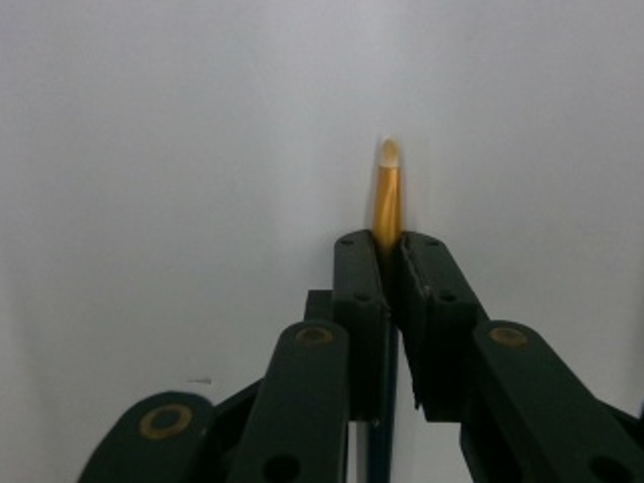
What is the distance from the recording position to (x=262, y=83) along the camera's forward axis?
9.4 cm

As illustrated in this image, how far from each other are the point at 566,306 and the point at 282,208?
7.3 centimetres

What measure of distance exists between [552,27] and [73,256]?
11.9 cm

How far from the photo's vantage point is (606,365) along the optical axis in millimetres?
107

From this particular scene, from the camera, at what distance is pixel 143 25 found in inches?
3.62

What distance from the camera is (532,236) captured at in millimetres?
99

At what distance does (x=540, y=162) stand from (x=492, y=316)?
0.038 m

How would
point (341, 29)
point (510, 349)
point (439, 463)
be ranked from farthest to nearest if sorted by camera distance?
point (439, 463) > point (341, 29) > point (510, 349)

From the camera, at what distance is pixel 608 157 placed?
0.305ft

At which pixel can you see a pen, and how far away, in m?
(385, 198), 0.097 m

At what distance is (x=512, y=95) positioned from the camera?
0.091 metres

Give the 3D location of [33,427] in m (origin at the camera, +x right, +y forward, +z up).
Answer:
(-0.078, 0.122, -0.050)

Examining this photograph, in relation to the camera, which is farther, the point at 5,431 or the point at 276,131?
the point at 5,431

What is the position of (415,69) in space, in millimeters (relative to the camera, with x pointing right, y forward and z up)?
(20, 91, 36)

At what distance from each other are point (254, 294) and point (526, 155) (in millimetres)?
70

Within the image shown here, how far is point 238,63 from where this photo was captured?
9.3cm

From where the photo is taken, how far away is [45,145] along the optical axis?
0.100 meters

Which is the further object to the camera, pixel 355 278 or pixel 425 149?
pixel 425 149
